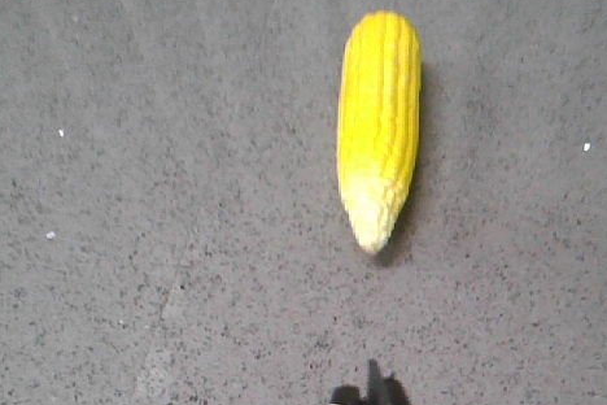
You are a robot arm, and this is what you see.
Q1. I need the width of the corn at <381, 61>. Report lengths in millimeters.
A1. The real width of the corn at <381, 61> is roughly 45 millimeters.

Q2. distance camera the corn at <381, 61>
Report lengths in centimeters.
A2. The range from the camera to the corn at <381, 61> is 37.8 centimeters.

